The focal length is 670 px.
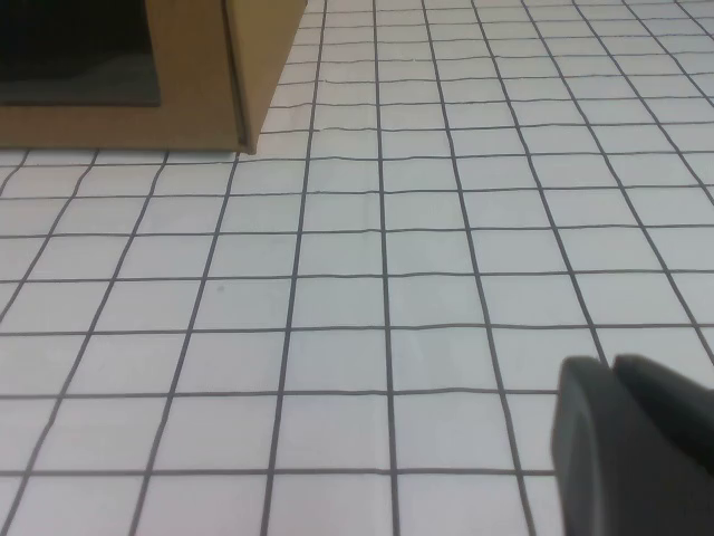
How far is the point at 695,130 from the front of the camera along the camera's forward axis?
459mm

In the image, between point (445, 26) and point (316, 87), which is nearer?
point (316, 87)

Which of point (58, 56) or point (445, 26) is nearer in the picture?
point (58, 56)

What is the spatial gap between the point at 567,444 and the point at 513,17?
60.0 cm

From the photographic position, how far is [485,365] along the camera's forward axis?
0.30m

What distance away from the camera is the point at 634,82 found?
51.7 cm

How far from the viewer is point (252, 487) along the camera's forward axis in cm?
26.0

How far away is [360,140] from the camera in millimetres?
463

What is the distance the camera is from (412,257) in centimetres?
36.3

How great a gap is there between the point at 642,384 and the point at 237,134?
38.0cm

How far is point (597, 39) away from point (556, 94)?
0.380 ft

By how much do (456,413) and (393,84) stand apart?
0.32m

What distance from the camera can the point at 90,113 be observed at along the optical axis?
441mm

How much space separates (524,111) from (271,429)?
31.8 cm

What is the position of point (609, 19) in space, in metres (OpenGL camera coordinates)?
(0.237, 0.232, -0.616)

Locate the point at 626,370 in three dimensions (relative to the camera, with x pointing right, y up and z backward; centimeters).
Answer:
(4.2, -1.4, -10.4)

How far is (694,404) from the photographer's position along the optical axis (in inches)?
3.45

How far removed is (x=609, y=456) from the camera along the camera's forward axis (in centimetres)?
6.6

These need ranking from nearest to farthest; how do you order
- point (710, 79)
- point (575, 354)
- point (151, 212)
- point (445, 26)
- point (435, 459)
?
1. point (435, 459)
2. point (575, 354)
3. point (151, 212)
4. point (710, 79)
5. point (445, 26)

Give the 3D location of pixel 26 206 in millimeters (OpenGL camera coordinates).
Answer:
(-196, 42, -415)

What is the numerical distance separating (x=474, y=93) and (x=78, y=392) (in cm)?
35.6

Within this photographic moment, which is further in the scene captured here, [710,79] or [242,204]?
[710,79]

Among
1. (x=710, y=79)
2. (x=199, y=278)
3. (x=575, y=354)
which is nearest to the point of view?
(x=575, y=354)
